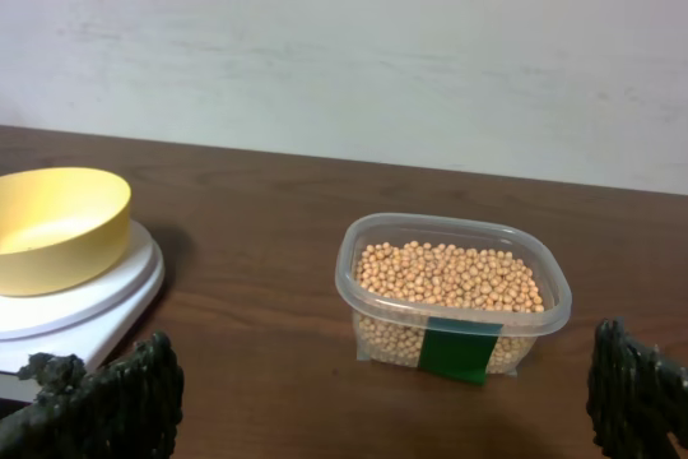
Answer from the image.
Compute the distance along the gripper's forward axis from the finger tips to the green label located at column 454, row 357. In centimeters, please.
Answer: 14.8 cm more.
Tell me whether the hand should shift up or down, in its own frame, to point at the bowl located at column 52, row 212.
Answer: In the gripper's own frame, pointing straight at the bowl located at column 52, row 212 requires the gripper to move down.
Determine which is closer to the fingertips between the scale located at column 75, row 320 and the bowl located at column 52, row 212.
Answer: My pick is the scale.
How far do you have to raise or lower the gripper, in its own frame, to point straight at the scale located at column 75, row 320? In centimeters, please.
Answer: For the arm to point straight at the scale located at column 75, row 320, its up/down shift in the tool frame is 10.1 cm down.
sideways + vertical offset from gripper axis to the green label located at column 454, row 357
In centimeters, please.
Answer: It's 5.3 cm right and 12.7 cm down in the gripper's frame.
